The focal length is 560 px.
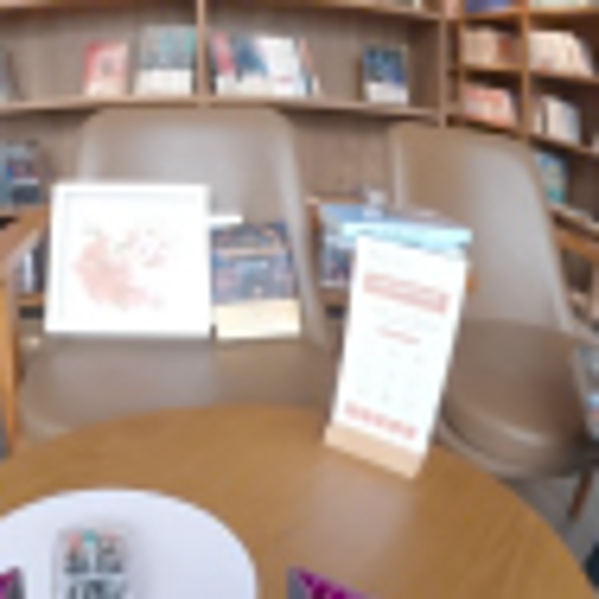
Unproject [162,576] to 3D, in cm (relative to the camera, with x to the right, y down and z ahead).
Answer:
(-9.8, 21.3, 38.4)

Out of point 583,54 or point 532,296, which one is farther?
point 583,54

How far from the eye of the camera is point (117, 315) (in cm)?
97.3

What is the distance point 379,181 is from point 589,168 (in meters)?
1.347

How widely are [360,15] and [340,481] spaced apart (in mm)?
2037

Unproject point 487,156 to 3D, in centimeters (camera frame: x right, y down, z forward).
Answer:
(45.6, -34.0, 123.5)

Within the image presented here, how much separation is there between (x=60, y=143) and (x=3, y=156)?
11.24 inches

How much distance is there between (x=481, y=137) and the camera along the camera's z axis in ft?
4.065

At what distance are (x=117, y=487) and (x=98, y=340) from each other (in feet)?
1.716

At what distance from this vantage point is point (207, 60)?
181.3cm

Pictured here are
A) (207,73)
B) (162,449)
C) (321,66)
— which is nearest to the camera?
(162,449)

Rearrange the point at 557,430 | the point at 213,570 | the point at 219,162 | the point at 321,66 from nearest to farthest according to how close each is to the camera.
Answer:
1. the point at 213,570
2. the point at 557,430
3. the point at 219,162
4. the point at 321,66

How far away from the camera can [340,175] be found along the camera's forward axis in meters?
2.320

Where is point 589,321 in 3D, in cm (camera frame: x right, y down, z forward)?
(146.8, 6.0, 249.6)

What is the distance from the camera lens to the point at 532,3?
257.8 centimetres

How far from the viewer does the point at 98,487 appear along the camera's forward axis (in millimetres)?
471

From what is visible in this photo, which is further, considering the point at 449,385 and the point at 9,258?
the point at 449,385

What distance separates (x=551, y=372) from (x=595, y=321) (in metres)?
1.746

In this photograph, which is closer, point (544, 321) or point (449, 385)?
point (449, 385)

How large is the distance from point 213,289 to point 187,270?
6.2 centimetres

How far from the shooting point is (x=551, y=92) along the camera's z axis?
9.440 feet

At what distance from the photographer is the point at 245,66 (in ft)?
5.963

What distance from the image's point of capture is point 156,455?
527mm
